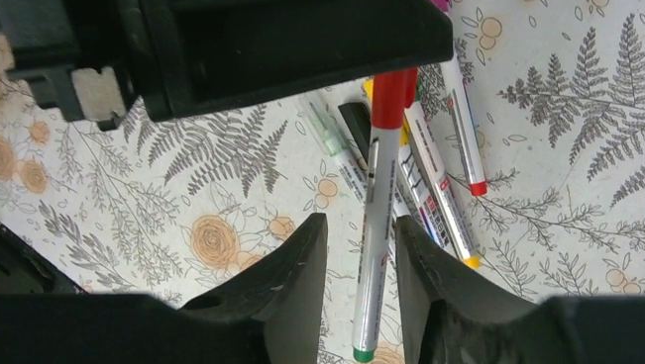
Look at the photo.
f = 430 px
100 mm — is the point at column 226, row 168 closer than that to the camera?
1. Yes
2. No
2
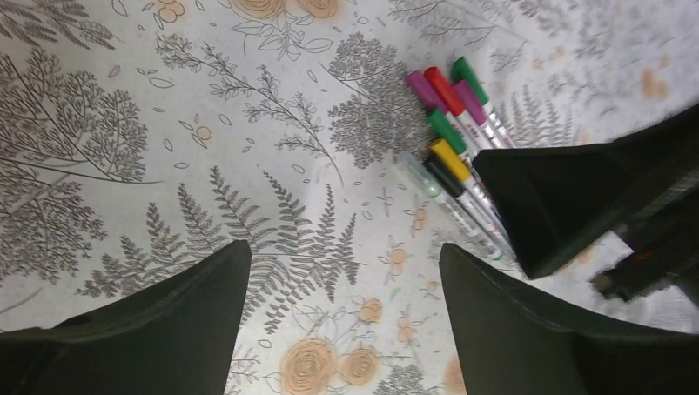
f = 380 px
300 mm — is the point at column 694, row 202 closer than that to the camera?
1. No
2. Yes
2
